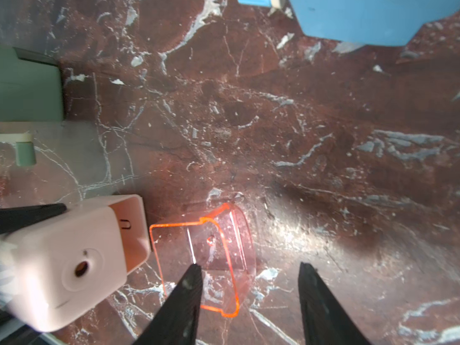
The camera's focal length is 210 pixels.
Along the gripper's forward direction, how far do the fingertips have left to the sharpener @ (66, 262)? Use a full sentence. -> Projected onto the approach axis, the distance from the fingertips to the sharpener @ (66, 262) comes to 0.018 meters.
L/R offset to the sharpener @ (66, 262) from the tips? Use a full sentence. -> The left/right gap between the gripper fingers and the sharpener @ (66, 262) measures 0.104 meters left.
